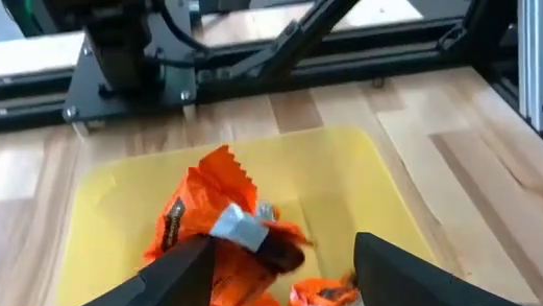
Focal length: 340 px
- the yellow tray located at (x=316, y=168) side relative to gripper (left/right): Right
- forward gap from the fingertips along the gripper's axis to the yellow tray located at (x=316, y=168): 6 inches
